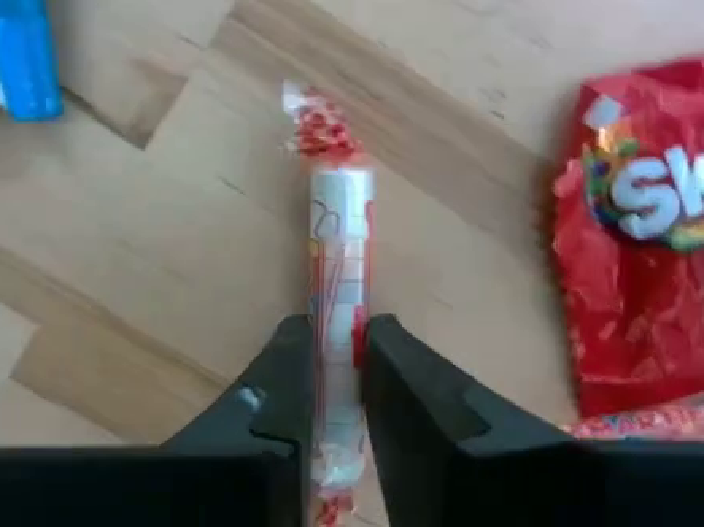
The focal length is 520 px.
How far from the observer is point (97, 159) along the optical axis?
0.329ft

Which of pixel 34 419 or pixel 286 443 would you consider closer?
pixel 286 443

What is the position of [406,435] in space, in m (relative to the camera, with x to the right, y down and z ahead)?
(0.007, 0.025, 0.075)

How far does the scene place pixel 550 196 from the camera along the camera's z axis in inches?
4.31

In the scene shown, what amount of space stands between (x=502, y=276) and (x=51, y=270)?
0.094 m

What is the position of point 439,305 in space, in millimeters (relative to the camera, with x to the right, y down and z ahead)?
(18, 9, 110)

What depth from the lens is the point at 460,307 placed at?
0.111m

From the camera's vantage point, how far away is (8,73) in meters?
0.089

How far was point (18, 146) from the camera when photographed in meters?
0.098

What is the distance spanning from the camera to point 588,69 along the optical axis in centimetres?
10.7

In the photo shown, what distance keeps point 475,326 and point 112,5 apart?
9.9 cm

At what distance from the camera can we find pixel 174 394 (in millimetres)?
108

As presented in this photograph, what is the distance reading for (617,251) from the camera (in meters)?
0.106

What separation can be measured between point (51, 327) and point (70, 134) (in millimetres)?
41

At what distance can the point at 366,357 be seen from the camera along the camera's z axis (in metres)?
0.094

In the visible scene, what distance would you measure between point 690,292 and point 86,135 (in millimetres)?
123

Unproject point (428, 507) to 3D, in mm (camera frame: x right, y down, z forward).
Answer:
(10, 31, 68)

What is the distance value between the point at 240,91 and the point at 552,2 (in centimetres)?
6.4

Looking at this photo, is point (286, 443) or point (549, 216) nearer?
point (286, 443)
